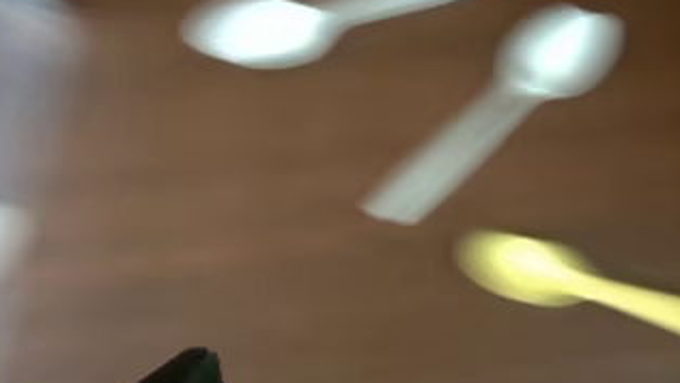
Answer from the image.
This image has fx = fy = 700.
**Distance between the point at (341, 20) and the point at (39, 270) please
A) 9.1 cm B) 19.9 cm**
B)

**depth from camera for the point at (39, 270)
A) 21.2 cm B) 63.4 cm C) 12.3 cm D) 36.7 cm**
D)

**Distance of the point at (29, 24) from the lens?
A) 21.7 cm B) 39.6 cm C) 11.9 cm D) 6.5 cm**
B)

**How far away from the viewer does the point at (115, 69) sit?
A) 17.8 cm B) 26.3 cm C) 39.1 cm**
C)

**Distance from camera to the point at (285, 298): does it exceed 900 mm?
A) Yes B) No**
B)

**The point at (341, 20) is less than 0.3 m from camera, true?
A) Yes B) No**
B)

